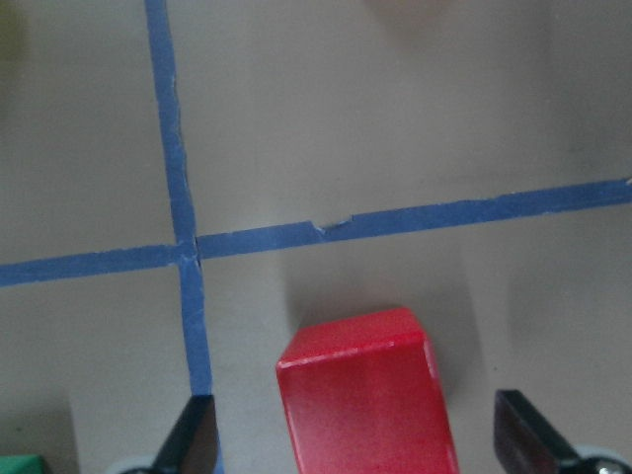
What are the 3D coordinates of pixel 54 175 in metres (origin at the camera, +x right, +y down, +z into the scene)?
(-0.115, -0.027, 0.200)

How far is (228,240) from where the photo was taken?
193 mm

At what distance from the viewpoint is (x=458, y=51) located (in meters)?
0.18

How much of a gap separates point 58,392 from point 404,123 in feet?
0.62

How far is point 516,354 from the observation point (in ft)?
0.60

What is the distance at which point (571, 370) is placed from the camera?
0.592 ft

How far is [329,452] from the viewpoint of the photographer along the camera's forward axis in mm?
142

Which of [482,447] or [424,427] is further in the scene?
[482,447]

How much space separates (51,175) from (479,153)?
18.1 centimetres

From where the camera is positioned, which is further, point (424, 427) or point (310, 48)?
point (310, 48)

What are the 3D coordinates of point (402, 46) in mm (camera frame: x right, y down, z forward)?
(34, -76, 184)

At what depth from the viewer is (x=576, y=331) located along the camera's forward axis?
18.0cm

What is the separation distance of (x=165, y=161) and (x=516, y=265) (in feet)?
0.49

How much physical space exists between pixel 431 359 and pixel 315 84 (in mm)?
116

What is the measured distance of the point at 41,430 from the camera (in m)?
0.20

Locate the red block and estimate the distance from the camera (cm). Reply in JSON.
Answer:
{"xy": [364, 395], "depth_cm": 14.0}

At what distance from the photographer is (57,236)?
0.20 meters
